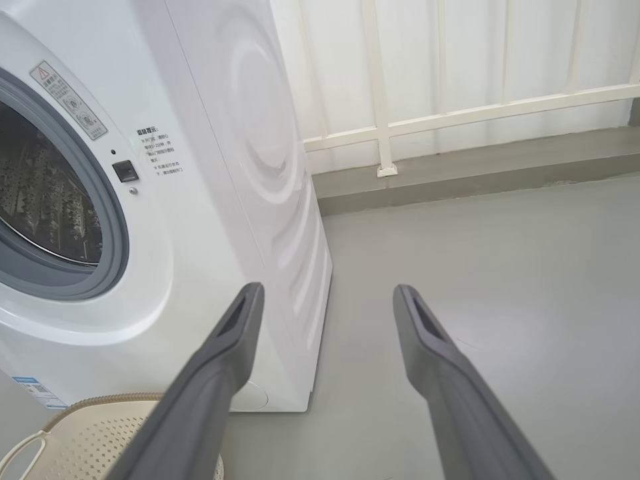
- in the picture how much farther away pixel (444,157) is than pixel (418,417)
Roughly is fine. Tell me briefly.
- Something like 0.64 meters.
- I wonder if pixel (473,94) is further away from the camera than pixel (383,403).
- Yes.
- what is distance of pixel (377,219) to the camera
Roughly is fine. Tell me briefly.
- Maybe 1.01 meters.
